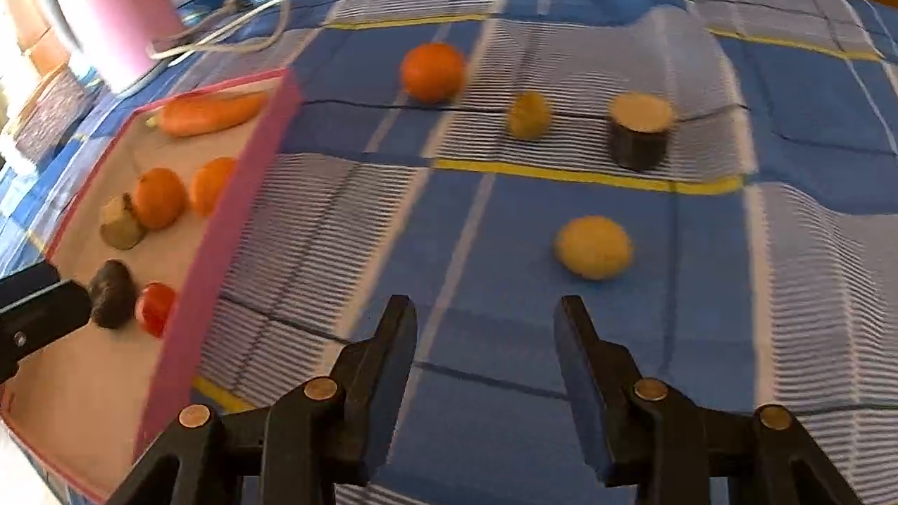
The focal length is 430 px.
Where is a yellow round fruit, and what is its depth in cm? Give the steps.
Location: (593, 247)
Opposite edges: (569, 222), (619, 272)
Apparent size = sqrt((619 - 569)^2 + (272 - 222)^2) = 71 px
Real size ≈ 2.9 cm
Depth = focal length * real size / apparent size = 430 * 2.9 / 71 = 17.6 cm
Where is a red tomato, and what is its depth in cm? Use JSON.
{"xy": [155, 301], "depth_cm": 16.9}
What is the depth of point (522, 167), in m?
0.225
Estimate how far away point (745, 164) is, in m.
0.185
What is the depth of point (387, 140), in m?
0.258
